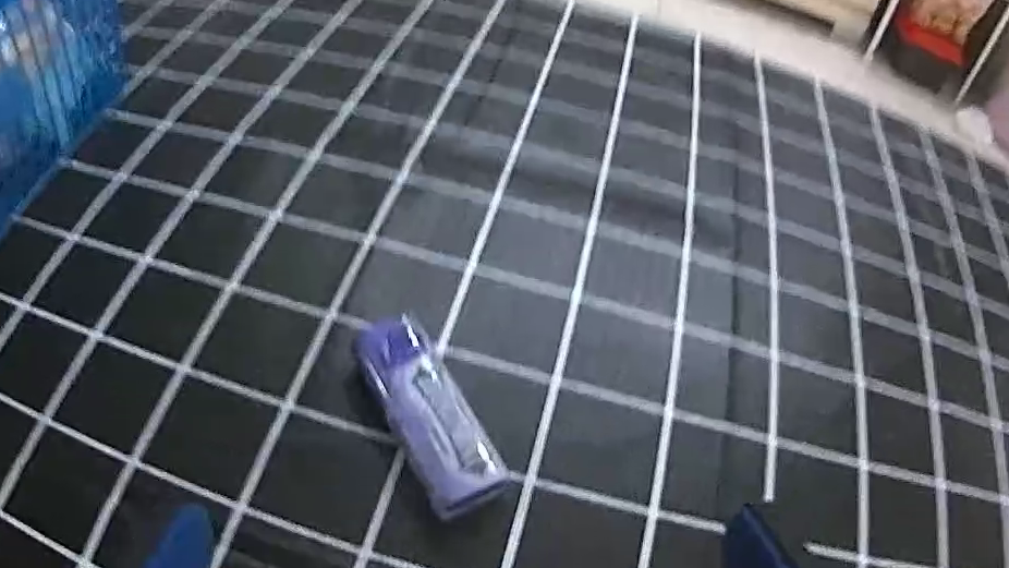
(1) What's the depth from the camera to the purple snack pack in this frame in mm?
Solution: 254
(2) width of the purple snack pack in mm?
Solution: 33
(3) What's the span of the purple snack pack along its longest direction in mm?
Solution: 86
